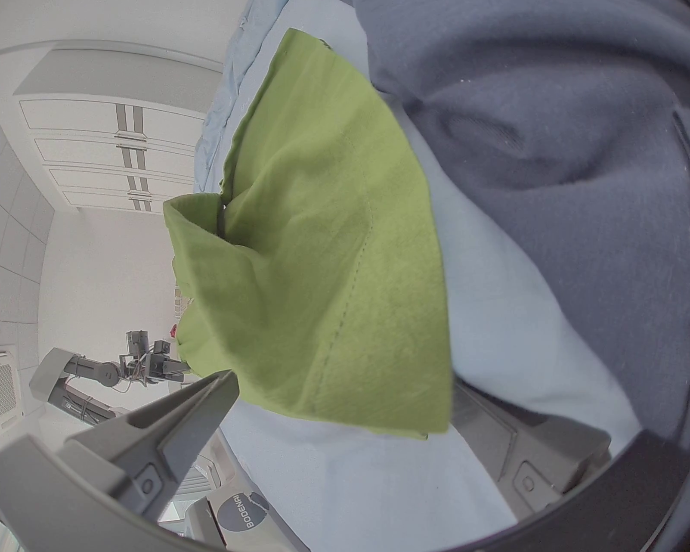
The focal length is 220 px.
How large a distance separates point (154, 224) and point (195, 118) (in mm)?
1757

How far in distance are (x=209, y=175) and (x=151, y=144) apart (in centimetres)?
101.1

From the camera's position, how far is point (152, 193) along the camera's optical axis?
1.588m

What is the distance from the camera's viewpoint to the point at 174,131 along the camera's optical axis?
3.447 ft

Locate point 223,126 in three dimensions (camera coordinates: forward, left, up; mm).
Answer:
(601, 414, 509)

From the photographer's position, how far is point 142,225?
6.508ft

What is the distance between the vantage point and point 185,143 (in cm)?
118.4

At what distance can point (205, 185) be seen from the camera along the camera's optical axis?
3.073 ft

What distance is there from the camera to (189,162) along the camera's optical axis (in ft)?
4.511

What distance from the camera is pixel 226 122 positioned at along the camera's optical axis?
577 mm

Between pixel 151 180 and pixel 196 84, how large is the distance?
95.5 cm

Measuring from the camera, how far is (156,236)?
2.165 m

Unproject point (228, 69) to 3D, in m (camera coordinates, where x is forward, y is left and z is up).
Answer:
(0.456, 0.345, 0.623)

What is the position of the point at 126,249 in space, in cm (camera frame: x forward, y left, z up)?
(199.2, 267.8, 28.8)

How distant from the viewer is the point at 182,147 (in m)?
1.207
